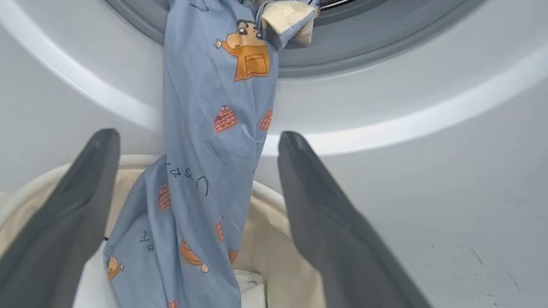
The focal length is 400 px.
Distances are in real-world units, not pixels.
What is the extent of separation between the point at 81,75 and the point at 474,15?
31.3 centimetres

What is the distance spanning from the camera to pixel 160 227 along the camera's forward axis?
1.158 feet

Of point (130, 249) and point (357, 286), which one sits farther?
point (130, 249)

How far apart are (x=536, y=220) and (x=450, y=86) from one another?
679mm

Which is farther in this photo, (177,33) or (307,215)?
(177,33)

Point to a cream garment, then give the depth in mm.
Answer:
(287, 19), 284 mm

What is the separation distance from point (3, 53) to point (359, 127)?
0.315 m

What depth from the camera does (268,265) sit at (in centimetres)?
45.1

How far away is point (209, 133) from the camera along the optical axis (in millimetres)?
315

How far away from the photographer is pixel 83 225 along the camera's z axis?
0.078 m

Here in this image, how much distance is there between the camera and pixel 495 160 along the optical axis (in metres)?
0.385

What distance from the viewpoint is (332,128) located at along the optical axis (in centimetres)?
37.8

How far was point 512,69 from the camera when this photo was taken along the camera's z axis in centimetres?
32.0

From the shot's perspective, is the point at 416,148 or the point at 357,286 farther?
the point at 416,148

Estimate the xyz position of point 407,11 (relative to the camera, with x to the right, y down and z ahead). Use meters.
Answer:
(0.099, -0.105, 0.299)

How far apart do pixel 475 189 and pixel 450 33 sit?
6.88 inches

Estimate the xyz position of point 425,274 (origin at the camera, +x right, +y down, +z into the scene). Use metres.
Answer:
(0.229, 0.182, 0.682)

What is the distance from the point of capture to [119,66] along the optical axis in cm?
32.7
